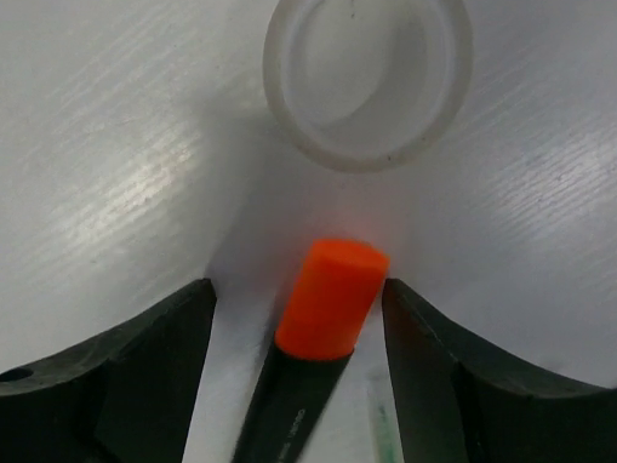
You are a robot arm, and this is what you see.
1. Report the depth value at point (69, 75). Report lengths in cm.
Close to 13.0cm.
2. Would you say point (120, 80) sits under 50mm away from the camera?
No.
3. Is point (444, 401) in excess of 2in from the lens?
Yes.
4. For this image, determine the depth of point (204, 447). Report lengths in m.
Estimated at 0.171m.
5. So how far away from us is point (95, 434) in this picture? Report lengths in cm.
About 7.3cm from the camera.
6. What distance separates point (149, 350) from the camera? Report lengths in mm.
The camera is 96mm from point (149, 350).
